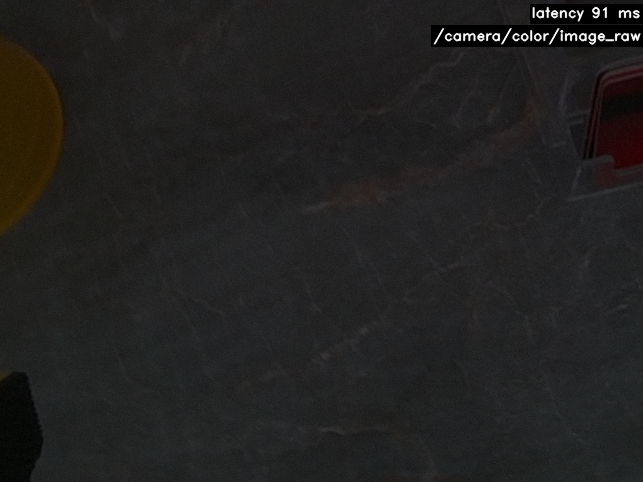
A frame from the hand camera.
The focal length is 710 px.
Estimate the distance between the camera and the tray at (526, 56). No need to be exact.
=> 28 cm
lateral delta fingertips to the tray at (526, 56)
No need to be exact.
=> right: 6 cm
